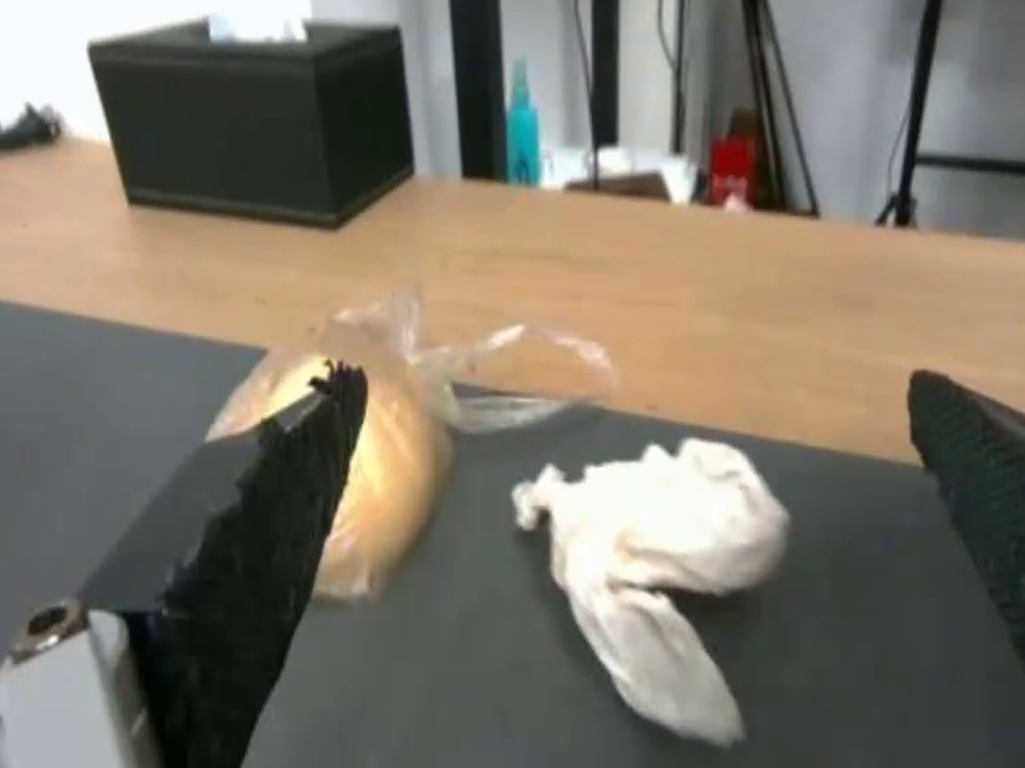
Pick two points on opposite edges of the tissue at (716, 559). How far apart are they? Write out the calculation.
Real size: about 7.2 cm
Opposite edges: (584, 637), (788, 518)
Size in pixels = sqrt((788 - 584)^2 + (637 - 518)^2) = 236 px
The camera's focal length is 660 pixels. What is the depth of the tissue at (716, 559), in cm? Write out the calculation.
Depth = focal length * real size / size in pixels = 660 * 7.2 / 236 = 20.1 cm
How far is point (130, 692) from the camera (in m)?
0.067
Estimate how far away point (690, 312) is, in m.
0.392
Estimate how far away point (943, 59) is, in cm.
227.4
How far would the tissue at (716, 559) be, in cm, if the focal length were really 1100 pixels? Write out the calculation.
Depth = focal length * real size / size in pixels = 1100 * 7.2 / 236 = 33.6 cm
